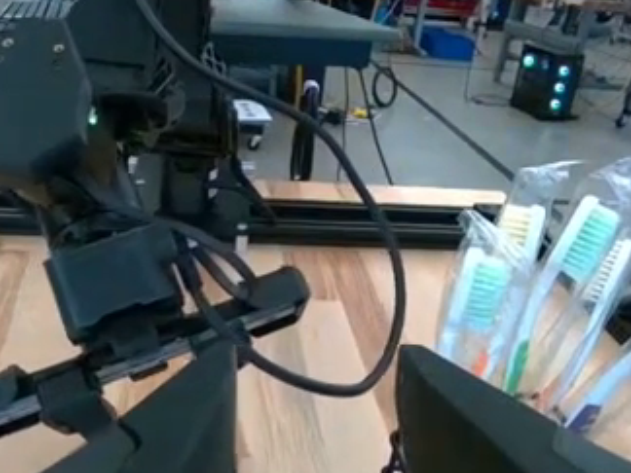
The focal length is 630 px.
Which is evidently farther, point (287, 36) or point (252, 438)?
point (287, 36)

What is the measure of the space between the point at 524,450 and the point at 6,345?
44.6 centimetres

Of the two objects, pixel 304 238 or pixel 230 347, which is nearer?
pixel 230 347

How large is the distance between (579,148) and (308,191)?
12.350 ft

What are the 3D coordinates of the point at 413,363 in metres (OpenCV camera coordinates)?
(0.015, 0.019, 0.098)

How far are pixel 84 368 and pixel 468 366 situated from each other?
6.93 inches

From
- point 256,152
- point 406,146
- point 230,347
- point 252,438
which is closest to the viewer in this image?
point 230,347

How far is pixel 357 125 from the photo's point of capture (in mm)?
4114

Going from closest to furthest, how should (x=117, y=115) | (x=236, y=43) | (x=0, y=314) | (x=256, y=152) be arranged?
(x=117, y=115) < (x=0, y=314) < (x=236, y=43) < (x=256, y=152)

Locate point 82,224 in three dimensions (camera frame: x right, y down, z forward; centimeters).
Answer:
(-11.1, -0.6, 29.3)

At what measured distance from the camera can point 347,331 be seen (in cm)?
51.3

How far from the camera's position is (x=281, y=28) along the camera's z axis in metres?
1.038

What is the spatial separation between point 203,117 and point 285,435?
0.939 ft

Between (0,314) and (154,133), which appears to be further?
(0,314)

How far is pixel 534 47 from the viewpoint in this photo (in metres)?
4.691

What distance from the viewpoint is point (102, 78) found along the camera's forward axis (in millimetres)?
330

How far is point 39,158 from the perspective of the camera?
247mm

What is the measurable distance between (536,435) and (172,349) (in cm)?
25.3

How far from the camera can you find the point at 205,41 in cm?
54.8

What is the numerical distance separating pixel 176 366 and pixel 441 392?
0.375 metres

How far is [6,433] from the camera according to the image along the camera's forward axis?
0.980 ft

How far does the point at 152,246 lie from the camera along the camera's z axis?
260mm

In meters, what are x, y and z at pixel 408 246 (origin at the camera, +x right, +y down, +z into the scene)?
(0.094, 0.011, 0.669)
